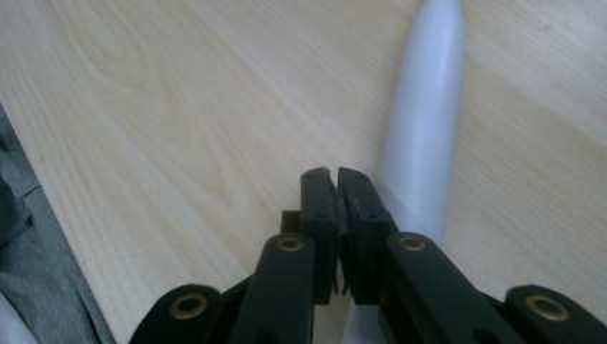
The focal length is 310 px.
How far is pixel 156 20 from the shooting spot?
0.573 feet

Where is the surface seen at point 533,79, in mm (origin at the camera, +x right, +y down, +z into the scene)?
(105, -42, 140)

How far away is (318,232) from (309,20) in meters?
0.13

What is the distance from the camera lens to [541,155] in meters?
0.13

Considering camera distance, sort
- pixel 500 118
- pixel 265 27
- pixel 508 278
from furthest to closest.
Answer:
1. pixel 265 27
2. pixel 500 118
3. pixel 508 278

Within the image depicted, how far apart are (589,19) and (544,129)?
0.229 ft

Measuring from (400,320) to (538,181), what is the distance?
99 millimetres

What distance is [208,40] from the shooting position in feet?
0.54

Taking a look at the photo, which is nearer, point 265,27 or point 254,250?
point 254,250

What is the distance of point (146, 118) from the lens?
0.491ft

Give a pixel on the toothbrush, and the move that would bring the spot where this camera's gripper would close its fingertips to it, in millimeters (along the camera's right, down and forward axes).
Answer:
[427,144], offset (39, -17, 8)

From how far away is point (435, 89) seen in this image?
0.13 meters

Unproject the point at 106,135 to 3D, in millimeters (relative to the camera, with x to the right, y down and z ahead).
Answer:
(-94, -17, 148)

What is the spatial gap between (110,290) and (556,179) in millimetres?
180

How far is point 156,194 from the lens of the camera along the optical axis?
0.13 metres

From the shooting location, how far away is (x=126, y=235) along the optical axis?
128 millimetres

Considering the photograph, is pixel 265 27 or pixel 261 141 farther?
pixel 265 27

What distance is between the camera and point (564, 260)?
0.11 meters
